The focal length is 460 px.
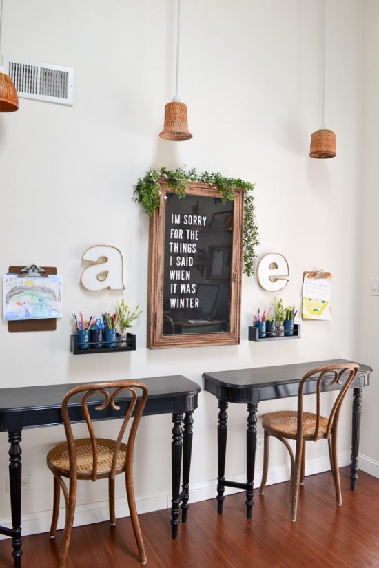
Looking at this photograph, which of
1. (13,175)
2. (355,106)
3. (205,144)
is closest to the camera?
(13,175)

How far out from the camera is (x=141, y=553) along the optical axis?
7.55 ft

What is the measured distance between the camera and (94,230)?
2.66 meters

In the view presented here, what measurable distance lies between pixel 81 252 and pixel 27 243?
296mm

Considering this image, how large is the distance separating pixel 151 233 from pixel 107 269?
1.16 ft

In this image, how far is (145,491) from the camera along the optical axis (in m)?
2.81

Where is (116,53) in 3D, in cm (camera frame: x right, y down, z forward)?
(-43, -136, 271)

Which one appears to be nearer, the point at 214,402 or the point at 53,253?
the point at 53,253

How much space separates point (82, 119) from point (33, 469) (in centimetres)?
198

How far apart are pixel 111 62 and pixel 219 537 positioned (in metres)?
2.79

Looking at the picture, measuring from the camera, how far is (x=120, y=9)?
2.71 meters

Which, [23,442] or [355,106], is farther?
[355,106]

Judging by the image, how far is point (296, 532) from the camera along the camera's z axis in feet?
8.60

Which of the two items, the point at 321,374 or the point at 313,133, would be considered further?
the point at 313,133

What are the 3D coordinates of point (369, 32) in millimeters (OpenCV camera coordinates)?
(1387, -1949, 3545)

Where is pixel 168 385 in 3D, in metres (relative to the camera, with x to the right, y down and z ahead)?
(-0.12, 0.58, 2.60)

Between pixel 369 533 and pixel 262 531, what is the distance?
2.01ft

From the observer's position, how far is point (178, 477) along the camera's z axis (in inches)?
99.3

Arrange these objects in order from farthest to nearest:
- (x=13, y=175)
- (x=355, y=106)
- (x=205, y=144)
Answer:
(x=355, y=106)
(x=205, y=144)
(x=13, y=175)

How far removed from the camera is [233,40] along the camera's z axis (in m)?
3.08

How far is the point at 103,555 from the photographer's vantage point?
92.2 inches

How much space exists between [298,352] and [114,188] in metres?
1.78

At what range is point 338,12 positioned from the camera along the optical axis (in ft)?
11.5
